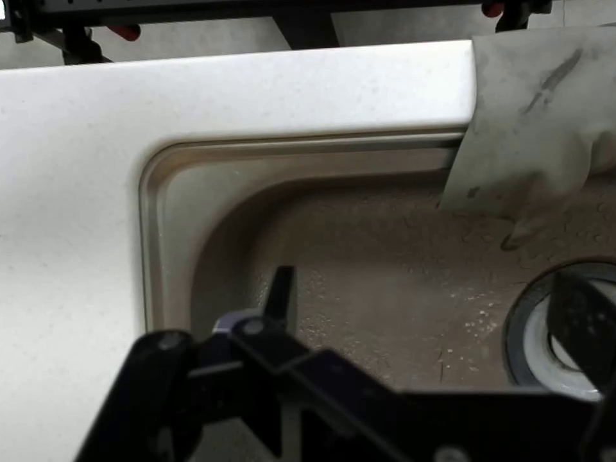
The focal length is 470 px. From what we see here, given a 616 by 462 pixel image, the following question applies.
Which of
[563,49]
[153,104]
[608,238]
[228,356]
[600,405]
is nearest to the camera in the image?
[600,405]

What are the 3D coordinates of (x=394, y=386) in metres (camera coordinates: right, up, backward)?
(0.101, -0.181, -0.541)

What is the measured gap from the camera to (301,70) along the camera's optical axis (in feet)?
1.101

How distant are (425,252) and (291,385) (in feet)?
1.498

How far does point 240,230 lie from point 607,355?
37.5 cm

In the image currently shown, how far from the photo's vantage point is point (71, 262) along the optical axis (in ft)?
1.218

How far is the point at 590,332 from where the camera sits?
0.425ft

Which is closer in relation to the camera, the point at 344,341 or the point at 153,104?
the point at 153,104

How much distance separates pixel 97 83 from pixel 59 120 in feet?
0.133

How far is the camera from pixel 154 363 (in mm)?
102

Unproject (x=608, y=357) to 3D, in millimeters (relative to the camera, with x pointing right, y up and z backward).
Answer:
(81, -34, -122)

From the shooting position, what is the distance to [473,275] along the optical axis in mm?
525

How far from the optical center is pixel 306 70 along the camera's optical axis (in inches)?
13.19

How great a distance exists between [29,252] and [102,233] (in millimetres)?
62

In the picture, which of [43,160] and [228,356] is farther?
[43,160]

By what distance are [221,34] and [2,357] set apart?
0.759 m

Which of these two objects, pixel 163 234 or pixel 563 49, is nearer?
pixel 563 49

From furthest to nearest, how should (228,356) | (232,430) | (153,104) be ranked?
(232,430), (153,104), (228,356)

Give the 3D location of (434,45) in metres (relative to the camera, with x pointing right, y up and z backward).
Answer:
(0.087, 0.128, -0.321)

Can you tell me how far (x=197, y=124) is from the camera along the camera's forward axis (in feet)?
1.146

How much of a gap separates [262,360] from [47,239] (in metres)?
0.330

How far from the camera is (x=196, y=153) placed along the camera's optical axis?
14.17 inches

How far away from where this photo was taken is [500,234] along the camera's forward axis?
514 mm
